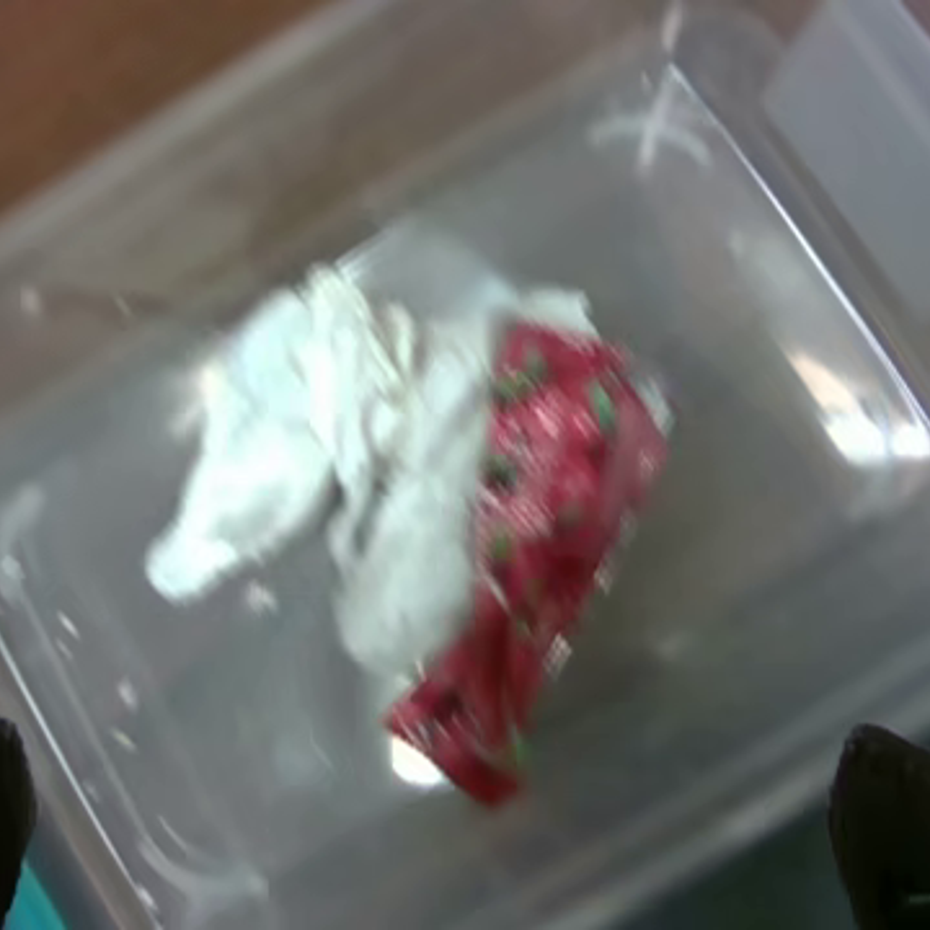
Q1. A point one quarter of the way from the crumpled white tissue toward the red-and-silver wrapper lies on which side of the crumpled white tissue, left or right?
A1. right

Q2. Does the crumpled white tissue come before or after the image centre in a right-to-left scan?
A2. after

